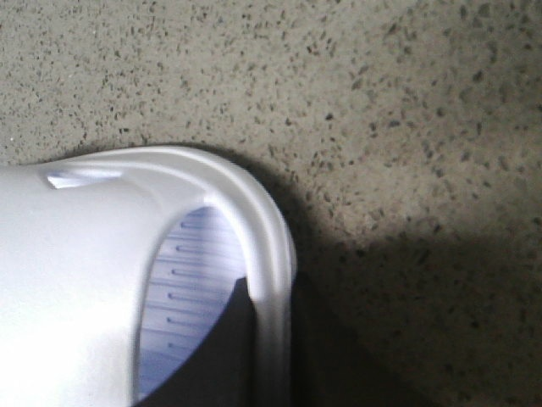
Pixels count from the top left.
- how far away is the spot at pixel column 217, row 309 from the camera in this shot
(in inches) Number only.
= 5.4
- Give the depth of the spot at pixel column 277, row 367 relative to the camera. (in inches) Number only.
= 3.9
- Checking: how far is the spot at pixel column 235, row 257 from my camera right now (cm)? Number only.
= 13.3
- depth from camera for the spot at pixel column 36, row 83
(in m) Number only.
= 0.208
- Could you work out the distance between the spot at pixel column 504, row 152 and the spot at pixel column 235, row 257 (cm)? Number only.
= 8.1
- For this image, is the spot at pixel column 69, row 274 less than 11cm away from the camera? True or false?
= False
